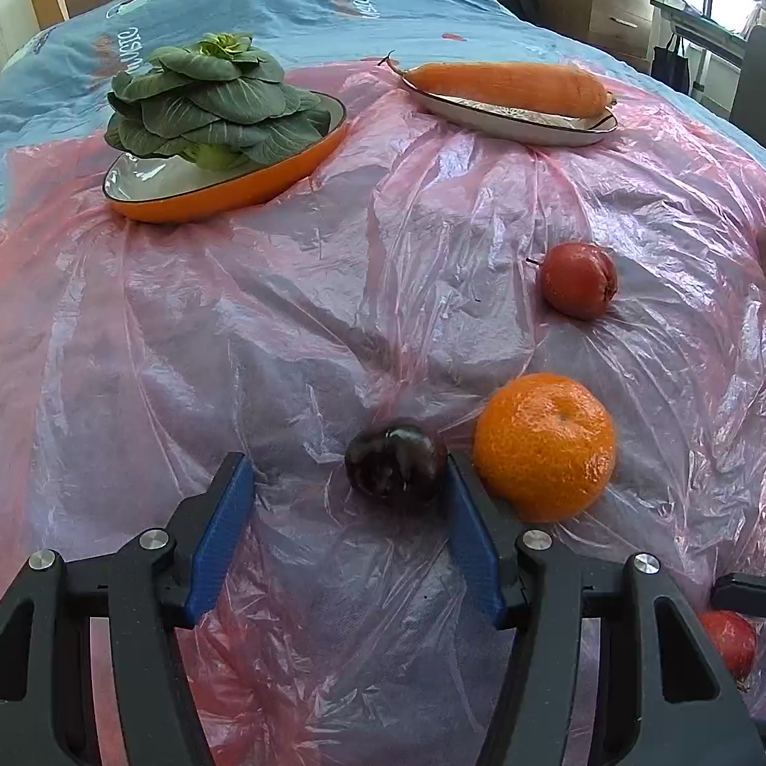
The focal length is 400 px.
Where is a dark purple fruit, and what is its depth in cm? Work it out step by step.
Position in the image: (397, 464)
Opposite edges: (350, 442), (442, 484)
Size in pixels = √((442 − 350)² + (484 − 442)²) = 101 px
Actual size ≈ 2.8 cm
Distance = focal length × actual size ÷ size in pixels = 400 × 2.8 ÷ 101 = 11.1 cm
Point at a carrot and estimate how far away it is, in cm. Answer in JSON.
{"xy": [556, 90], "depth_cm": 23.4}
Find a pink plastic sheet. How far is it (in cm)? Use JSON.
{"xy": [85, 384], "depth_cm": 13.0}
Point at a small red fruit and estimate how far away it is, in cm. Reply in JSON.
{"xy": [577, 272], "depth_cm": 13.0}
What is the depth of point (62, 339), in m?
0.14
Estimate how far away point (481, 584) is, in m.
0.07
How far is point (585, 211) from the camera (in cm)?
16.8
